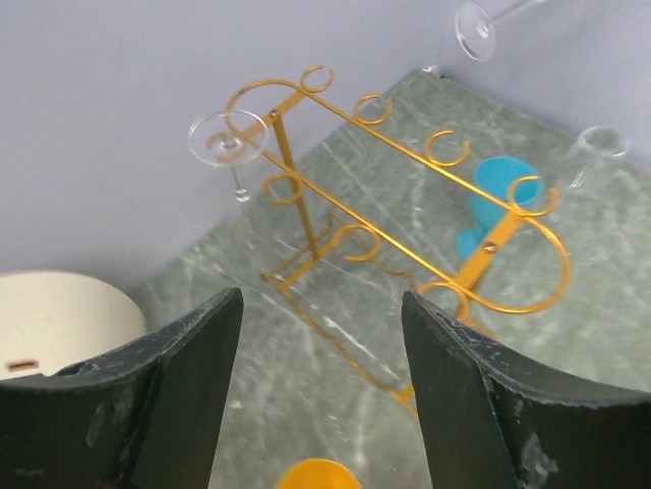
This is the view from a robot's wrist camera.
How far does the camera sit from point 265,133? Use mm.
About 363mm.
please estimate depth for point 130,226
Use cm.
About 59.3cm.
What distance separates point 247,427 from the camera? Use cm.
About 54.1cm.
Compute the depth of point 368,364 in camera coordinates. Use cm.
About 57.4cm.
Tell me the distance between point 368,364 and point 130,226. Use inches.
About 16.0in.
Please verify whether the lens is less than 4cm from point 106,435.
No.
